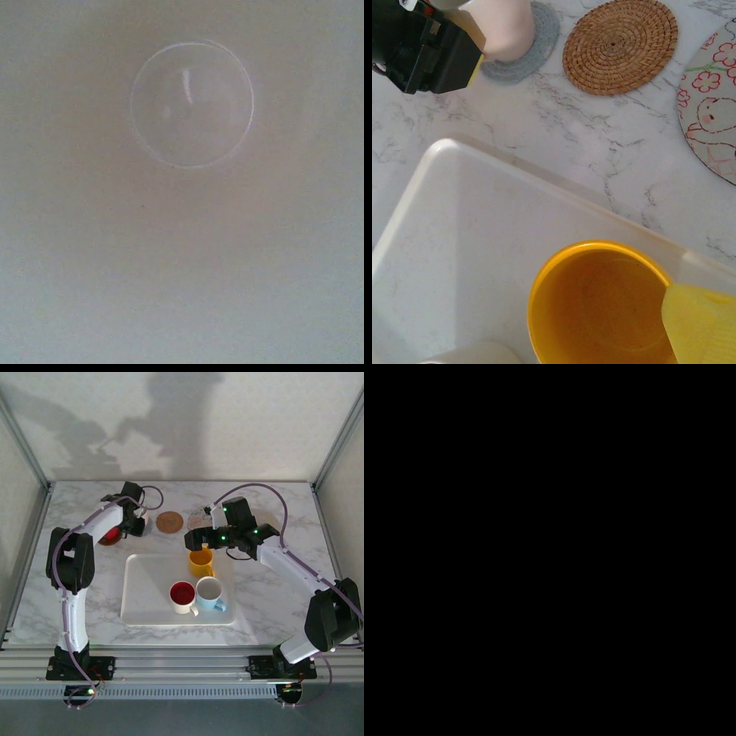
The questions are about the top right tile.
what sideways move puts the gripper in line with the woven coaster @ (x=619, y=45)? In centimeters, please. 10.3 centimeters to the right
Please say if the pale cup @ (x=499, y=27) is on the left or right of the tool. left
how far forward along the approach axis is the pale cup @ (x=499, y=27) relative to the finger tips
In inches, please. around 9.9 inches
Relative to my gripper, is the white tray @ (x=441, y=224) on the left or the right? left
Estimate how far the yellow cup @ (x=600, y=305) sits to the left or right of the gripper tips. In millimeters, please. 68 millimeters to the right
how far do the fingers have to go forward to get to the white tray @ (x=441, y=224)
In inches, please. around 8.6 inches
